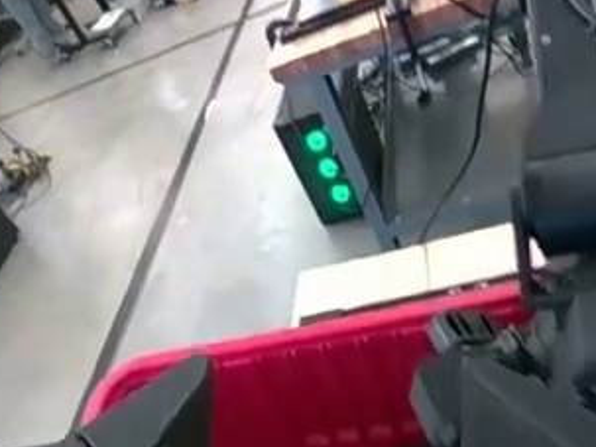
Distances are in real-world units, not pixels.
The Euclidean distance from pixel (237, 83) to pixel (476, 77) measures 188.8 centimetres.
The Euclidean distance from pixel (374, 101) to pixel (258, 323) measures 106.4 centimetres.
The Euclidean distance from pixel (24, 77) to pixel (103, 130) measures 194.8 centimetres.
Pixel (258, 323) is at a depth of 224.5 centimetres.
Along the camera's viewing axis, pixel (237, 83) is 407.7 centimetres out.
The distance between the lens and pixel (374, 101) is 268.3 centimetres.
